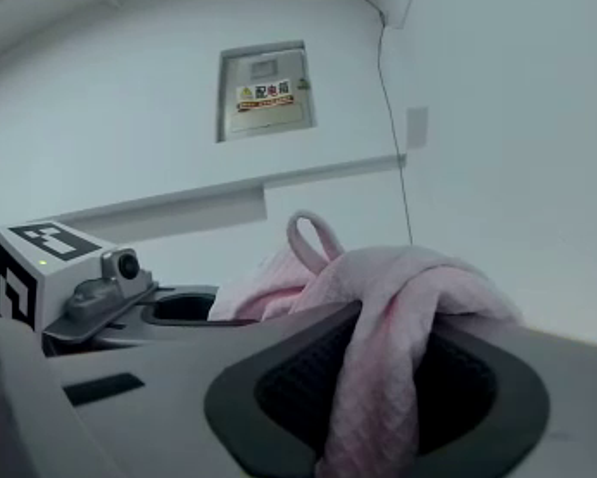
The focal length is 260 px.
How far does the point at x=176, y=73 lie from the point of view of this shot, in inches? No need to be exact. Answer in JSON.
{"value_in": 46}
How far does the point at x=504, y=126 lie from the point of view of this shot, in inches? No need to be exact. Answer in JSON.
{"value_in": 19}
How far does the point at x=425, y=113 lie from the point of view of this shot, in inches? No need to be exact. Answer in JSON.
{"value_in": 36}
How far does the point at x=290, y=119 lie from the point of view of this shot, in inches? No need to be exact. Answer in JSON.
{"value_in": 45}
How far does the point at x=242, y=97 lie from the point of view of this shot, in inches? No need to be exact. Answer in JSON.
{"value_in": 46}
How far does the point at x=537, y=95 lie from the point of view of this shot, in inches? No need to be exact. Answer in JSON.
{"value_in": 14}
